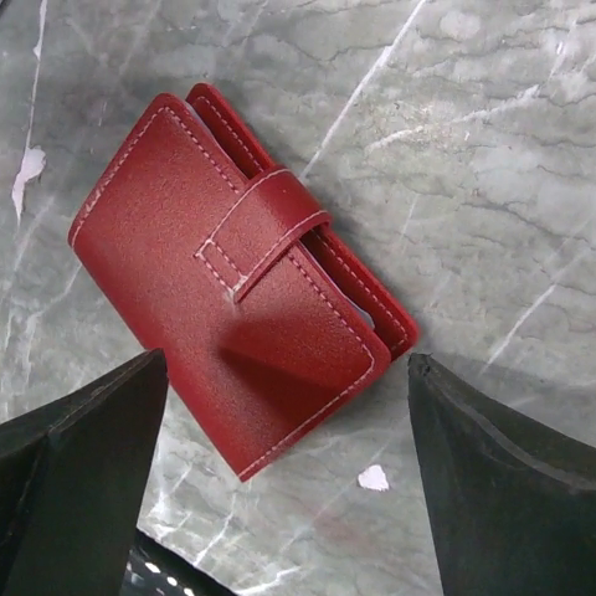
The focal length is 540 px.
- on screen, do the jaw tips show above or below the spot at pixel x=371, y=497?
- Above.
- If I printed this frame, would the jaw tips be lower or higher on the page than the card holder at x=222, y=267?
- Lower.
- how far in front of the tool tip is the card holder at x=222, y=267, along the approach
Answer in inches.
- 1.0 in.
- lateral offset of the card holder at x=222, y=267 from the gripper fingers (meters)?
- 0.018 m left.
